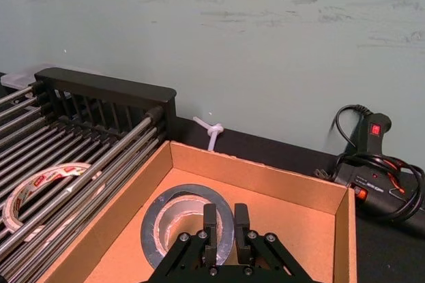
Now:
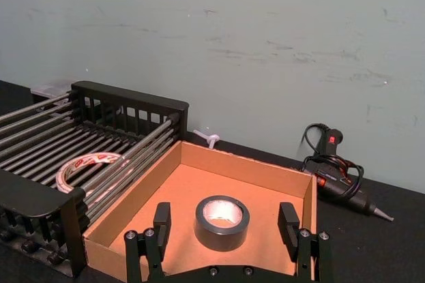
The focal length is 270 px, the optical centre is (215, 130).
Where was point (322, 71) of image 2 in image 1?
[361, 32]
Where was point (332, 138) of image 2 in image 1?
[376, 127]
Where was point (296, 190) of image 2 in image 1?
[325, 204]
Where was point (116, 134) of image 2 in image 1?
[96, 132]
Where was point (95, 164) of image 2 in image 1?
[63, 177]
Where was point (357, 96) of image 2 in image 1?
[414, 65]
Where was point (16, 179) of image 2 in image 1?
out of view
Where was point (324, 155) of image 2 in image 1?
[364, 155]
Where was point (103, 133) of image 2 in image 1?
[80, 131]
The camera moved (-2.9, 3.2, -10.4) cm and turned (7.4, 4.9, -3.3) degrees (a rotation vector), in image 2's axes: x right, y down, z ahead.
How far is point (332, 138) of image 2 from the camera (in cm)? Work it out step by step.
Same point in image 1: (376, 127)
Lens distortion: small
Corrected for the turn = (376, 127) rotated by (-7.4, -4.9, 3.3) degrees = (346, 170)
Disparity in y = 170 − 138 = 32 px
Pixels from centre = 170 − 130 = 40 px
Depth = (focal length × move down − pixels from centre × move ahead) / disparity = (270 × 3.2 − 40 × (-10.4)) / 32 = (864 − (-416)) / 32 = 1280 / 32 = 40.0 cm
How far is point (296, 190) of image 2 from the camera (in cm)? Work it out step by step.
Same point in image 1: (325, 204)
Lens distortion: small
Corrected for the turn = (325, 204) rotated by (-7.4, -4.9, 3.3) degrees = (298, 246)
Disparity in y = 246 − 190 = 56 px
Pixels from centre = 246 − 130 = 116 px
Depth = (focal length × move down − pixels from centre × move ahead) / disparity = (270 × 3.2 − 116 × (-10.4)) / 56 = (864 − (-1206.4)) / 56 = 2070.4 / 56 = 37.0 cm
